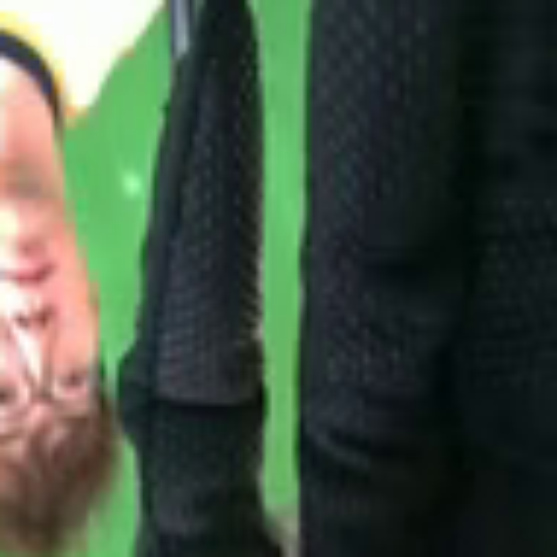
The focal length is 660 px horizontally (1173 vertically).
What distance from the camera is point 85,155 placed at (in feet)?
4.60

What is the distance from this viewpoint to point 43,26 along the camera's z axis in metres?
0.87

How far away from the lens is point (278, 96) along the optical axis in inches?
59.47

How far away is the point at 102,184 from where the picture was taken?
143.2 centimetres

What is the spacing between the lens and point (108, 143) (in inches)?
56.09
